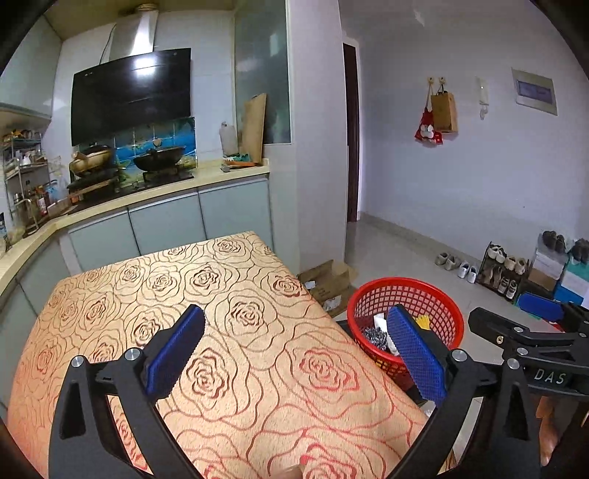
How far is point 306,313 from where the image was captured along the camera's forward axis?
336 millimetres

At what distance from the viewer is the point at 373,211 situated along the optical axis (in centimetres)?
240.1

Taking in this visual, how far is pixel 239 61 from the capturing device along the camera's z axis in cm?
114.4

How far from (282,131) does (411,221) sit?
1621 millimetres

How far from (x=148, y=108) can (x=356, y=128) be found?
1933 millimetres

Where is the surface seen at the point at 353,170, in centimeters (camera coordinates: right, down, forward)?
(63.3, -79.1, 228.6)

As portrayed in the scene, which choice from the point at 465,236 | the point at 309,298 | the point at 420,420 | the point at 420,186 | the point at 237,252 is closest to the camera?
the point at 420,420

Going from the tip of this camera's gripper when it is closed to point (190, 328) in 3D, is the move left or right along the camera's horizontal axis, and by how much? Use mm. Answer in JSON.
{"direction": "left", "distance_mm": 47}

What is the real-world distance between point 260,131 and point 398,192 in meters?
1.545

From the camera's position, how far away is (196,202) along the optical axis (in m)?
1.007

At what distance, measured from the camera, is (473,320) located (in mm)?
114

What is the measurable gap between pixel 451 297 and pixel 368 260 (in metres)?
0.724

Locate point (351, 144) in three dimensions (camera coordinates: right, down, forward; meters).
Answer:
(0.596, -1.039, 2.146)

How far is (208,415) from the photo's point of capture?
0.599ft

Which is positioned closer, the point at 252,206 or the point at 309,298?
the point at 309,298

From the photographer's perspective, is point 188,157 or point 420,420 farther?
point 188,157

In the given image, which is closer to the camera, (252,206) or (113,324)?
(113,324)

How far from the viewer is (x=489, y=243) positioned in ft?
4.096

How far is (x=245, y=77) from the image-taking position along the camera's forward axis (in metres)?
1.141

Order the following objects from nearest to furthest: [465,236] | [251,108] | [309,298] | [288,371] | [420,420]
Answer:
[420,420] → [288,371] → [309,298] → [251,108] → [465,236]

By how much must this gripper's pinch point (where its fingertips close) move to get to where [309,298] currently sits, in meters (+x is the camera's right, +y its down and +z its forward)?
(0.026, 0.054, 0.236)

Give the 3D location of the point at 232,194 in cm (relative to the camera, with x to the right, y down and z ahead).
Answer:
(-31.3, -25.4, 109.6)

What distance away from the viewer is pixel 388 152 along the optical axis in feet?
6.478

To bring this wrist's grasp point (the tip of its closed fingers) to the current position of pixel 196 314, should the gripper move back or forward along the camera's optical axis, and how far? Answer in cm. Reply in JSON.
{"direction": "back", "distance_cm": 3.3}

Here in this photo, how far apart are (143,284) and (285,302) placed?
311 millimetres

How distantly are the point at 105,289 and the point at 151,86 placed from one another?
1.302m

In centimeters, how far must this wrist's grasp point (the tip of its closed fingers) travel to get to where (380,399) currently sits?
17.9
